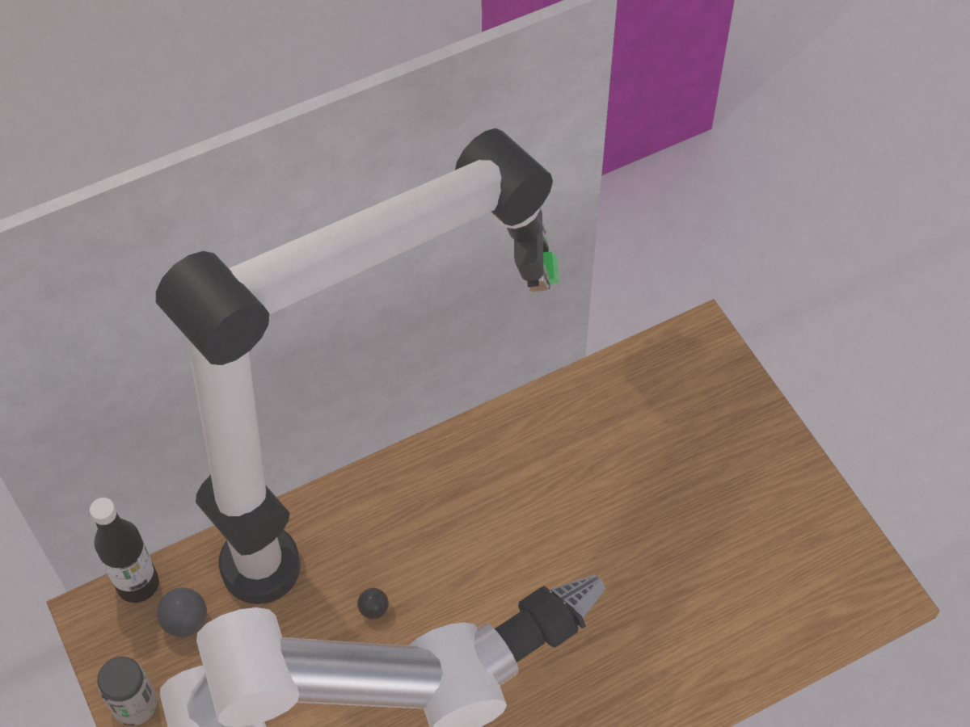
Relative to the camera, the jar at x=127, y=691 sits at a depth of 2.00m.
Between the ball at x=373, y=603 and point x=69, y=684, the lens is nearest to the ball at x=373, y=603.
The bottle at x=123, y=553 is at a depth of 2.05m.
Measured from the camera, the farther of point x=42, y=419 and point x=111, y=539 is point x=42, y=419.
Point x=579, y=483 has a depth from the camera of 2.26m.
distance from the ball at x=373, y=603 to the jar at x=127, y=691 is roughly 0.34m
